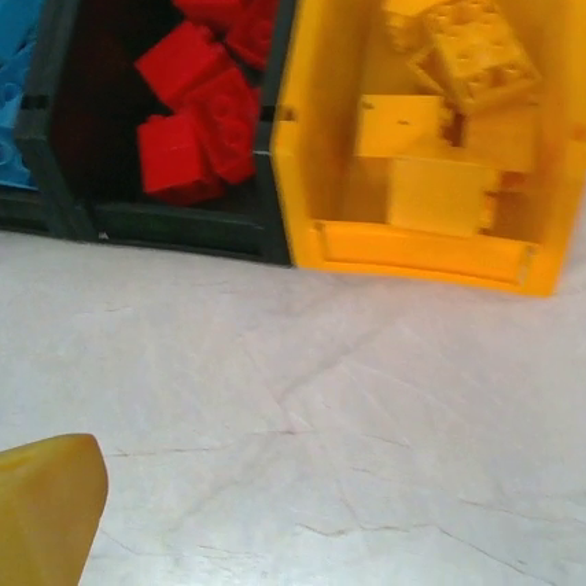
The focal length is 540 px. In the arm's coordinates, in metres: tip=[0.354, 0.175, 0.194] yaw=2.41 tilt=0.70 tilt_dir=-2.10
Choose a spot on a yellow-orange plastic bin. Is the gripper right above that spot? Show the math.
Yellow-orange plastic bin: at (423, 249)
Going straight down, the gripper lands at: (430, 408)
Error right in the image: about 0.002 m
Error up in the image: about 0.070 m
Image right, in the arm's axes = (cos(yaw), sin(yaw)) = (cos(2.41), sin(2.41)) = (-0.744, 0.668)
Image up, in the arm's axes = (-sin(yaw), cos(yaw)) = (-0.668, -0.744)
Move = error right * image right + error up * image up = 0.002 * (-0.744, 0.668) + 0.070 * (-0.668, -0.744) = (-0.048, -0.051) m
Target = tip + move = (0.354, 0.175) + (-0.048, -0.051) = (0.306, 0.124) m
Distance to move = sqrt((-0.048)^2 + (-0.051)^2) = 0.070 m
Lined up (within 0.02 m)? 0.070 >= 0.02, so no
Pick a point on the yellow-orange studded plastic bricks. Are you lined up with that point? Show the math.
Yellow-orange studded plastic bricks: at (457, 106)
Going straight down, the gripper lands at: (430, 408)
Error right in the image: about 0.019 m
Error up in the image: about 0.138 m
Image right, in the arm's axes = (cos(yaw), sin(yaw)) = (cos(2.41), sin(2.41)) = (-0.744, 0.668)
Image up, in the arm's axes = (-sin(yaw), cos(yaw)) = (-0.668, -0.744)
Move = error right * image right + error up * image up = 0.019 * (-0.744, 0.668) + 0.138 * (-0.668, -0.744) = (-0.106, -0.090) m
Target = tip + move = (0.354, 0.175) + (-0.106, -0.090) = (0.248, 0.085) m
Distance to move = sqrt((-0.106)^2 + (-0.090)^2) = 0.139 m
Lined up (within 0.02 m)? 0.139 >= 0.02, so no
